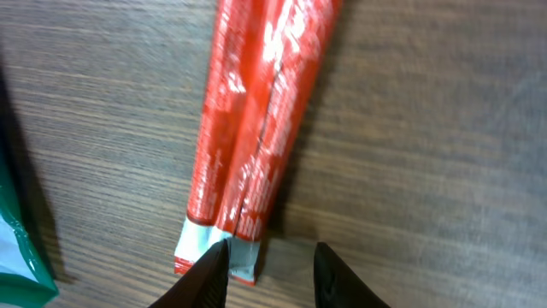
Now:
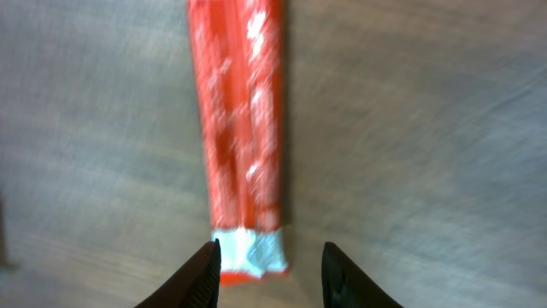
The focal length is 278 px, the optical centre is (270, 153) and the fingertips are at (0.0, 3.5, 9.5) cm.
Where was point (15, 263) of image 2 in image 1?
[72, 278]
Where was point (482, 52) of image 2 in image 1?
out of view
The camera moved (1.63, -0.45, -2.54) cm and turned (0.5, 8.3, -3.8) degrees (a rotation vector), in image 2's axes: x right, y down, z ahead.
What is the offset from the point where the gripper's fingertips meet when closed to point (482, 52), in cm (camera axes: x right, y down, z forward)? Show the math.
Same point in image 1: out of view, so can't triangulate
Depth ≈ 8.5 cm
Right of the camera = (x − centre x) × depth ÷ focal length = (482 − 270) × 8.5 ÷ 278 = 6.5 cm
Down from the camera = (y − centre y) × depth ÷ focal length = (52 − 153) × 8.5 ÷ 278 = -3.1 cm
From the fingertips = (right, down, depth) − fingertips = (6.5, -3.1, 8.5) − (0.0, 3.5, 9.5) = (6.5, -6.6, -1.0) cm
Would closing now pinch that exact spot? no
